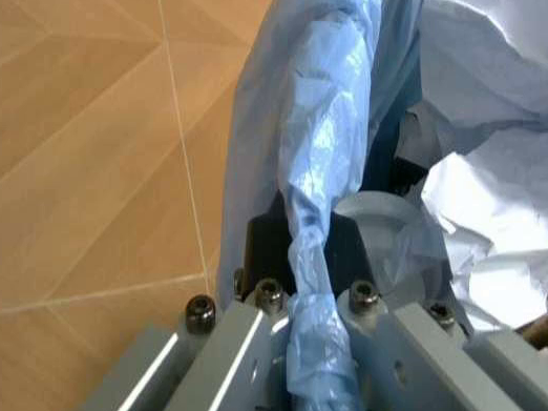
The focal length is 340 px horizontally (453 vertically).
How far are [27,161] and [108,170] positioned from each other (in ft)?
0.345

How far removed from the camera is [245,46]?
2.392 ft

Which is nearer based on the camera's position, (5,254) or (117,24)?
(5,254)

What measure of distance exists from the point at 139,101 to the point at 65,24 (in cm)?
18.1

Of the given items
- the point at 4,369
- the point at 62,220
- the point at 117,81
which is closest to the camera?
the point at 4,369

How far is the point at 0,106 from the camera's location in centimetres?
49.1

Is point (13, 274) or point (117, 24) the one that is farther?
point (117, 24)

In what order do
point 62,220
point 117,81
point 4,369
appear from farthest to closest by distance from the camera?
point 117,81
point 62,220
point 4,369

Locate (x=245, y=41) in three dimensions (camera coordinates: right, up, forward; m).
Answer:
(-0.063, 0.267, 0.738)

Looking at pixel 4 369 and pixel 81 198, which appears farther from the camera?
pixel 81 198

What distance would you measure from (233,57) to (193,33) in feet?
0.294

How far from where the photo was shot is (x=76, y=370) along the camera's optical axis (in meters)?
0.386

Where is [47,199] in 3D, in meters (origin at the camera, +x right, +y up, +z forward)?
(-0.310, 0.007, 0.457)

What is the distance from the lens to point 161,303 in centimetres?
44.9

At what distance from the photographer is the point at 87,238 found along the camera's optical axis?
45.2 centimetres

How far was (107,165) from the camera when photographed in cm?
50.7

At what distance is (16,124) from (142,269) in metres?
0.253

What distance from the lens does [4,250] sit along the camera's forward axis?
1.355 feet

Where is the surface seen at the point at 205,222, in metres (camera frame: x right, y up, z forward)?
(-0.106, -0.019, 0.520)

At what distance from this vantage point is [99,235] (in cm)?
45.9

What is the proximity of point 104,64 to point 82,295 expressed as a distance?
1.053 feet

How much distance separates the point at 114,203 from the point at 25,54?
0.261 m

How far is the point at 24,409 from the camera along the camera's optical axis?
1.167 ft
